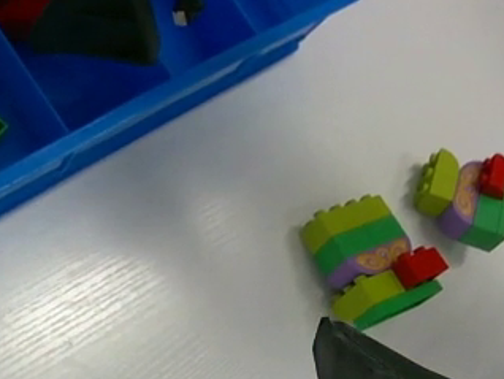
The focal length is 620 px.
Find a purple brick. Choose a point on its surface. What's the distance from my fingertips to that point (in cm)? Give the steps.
Where the fingertips would meet: at (134, 335), depth ≈ 14.9 cm
Purple brick: at (454, 221), depth ≈ 50.6 cm
Forward = object depth − fingertip depth = 50.6 − 14.9 = 35.7 cm
Right of the fingertips ≈ 24.5 cm
Down from the fingertips ≈ -4.8 cm
Distance = √(forward² + right² + down²) = √(35.7² + 24.5² + (-4.8)²) = 43.6 cm
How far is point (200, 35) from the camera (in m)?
0.476
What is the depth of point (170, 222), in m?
0.444
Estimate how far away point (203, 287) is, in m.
0.442
